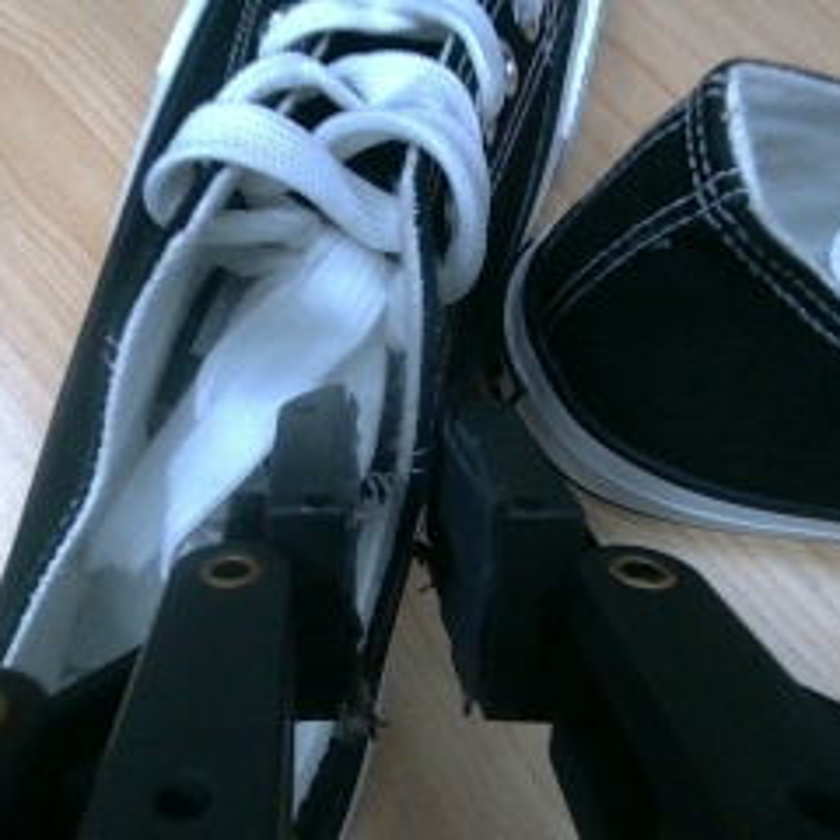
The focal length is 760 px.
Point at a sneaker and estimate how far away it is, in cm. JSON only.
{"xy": [782, 306], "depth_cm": 10.2}
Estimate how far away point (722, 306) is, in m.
0.105
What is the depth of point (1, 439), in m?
0.172
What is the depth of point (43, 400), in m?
0.174
